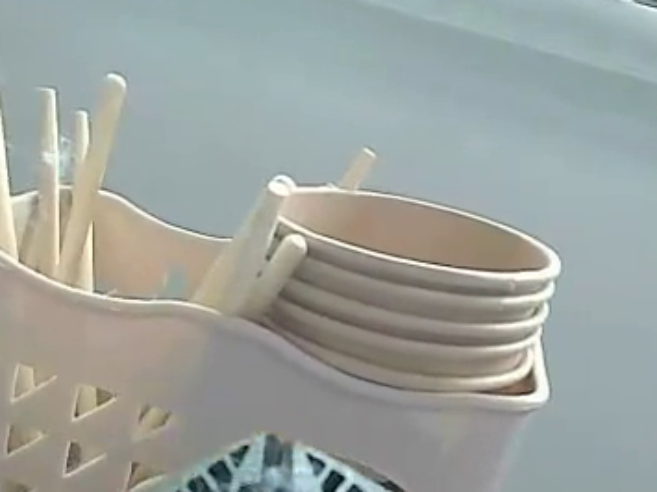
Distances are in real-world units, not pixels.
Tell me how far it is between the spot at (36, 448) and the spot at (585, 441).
roughly 34 centimetres
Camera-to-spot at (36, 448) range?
roughly 20 centimetres
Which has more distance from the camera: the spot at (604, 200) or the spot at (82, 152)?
the spot at (604, 200)
